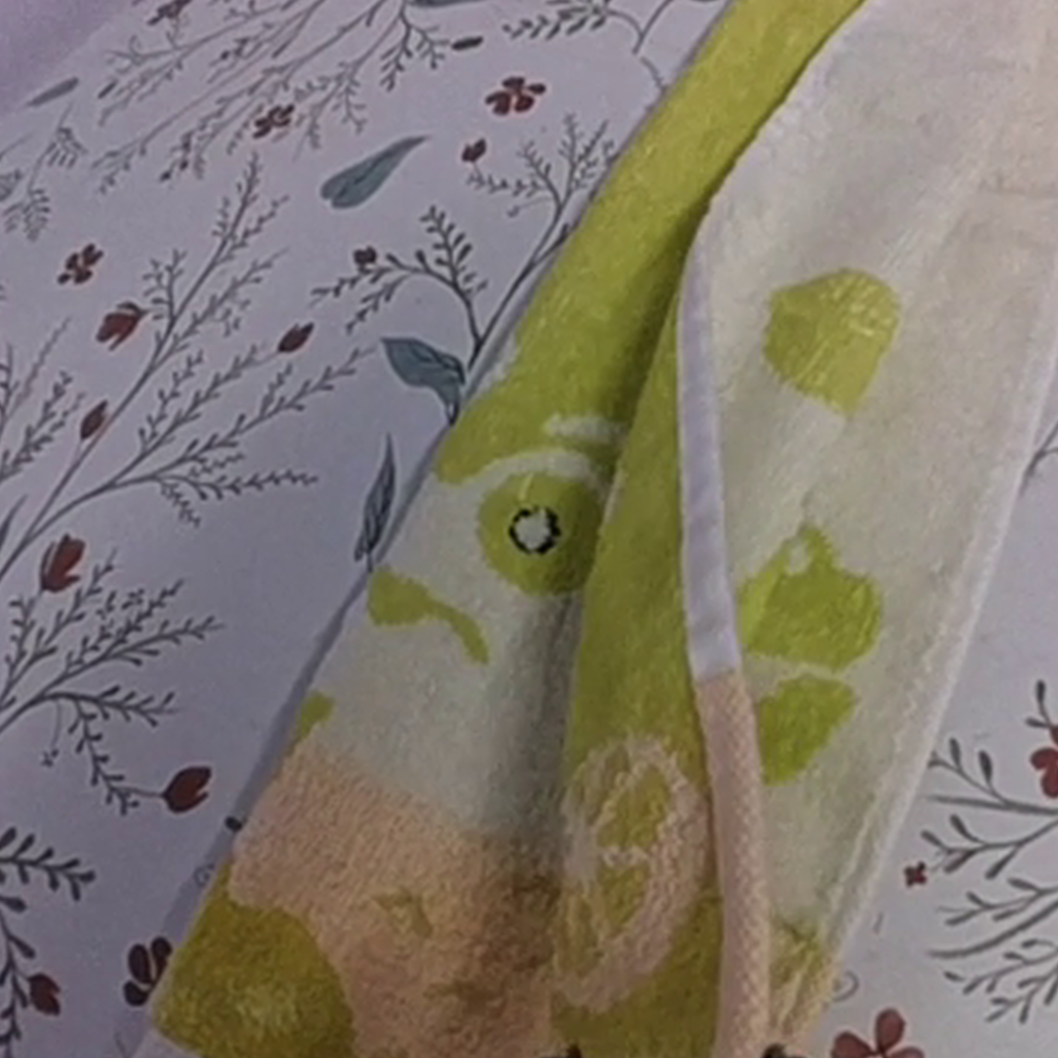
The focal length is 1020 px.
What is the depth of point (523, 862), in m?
0.17
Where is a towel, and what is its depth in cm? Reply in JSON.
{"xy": [588, 797], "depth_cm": 16.0}
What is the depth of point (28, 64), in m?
0.34
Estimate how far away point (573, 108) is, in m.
0.25
